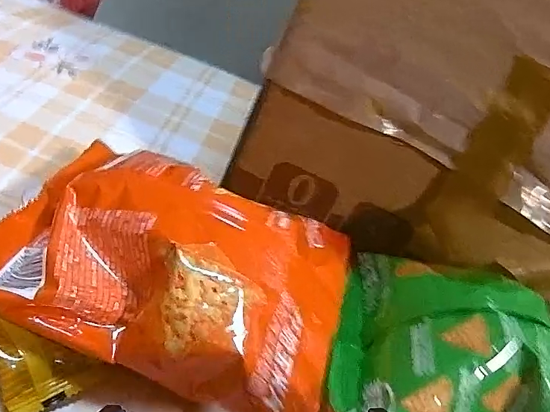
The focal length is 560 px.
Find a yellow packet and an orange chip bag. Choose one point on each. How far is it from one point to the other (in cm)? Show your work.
Yellow packet: at (36, 374), depth ≈ 18.6 cm
Orange chip bag: at (136, 263), depth ≈ 19.1 cm
Difference in the image plane ≈ 5.3 cm
Depth difference = 19.1 - 18.6 = 0.5 cm
Straight-line distance = sqrt(difference in the image plane^2 + depth difference^2) = sqrt(5.3^2 + 0.5^2) = 5.3 cm
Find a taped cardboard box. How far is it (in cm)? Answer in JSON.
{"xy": [480, 91], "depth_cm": 22.4}
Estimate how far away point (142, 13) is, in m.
1.095
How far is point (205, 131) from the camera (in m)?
0.376
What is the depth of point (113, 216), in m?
0.198
